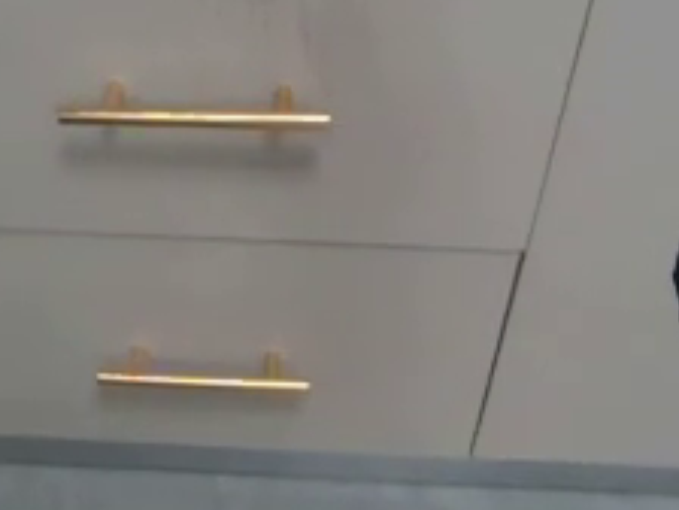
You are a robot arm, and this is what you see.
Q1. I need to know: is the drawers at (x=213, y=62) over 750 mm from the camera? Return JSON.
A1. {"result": false}

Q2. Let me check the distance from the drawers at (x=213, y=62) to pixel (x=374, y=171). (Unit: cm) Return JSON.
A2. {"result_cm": 12.2}

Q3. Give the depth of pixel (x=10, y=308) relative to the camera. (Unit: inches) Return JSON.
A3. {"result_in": 27.2}

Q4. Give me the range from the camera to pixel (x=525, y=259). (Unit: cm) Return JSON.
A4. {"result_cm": 66.4}

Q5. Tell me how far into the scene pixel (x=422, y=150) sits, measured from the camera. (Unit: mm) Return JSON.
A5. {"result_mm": 600}

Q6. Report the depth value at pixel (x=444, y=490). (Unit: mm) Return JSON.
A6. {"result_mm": 831}

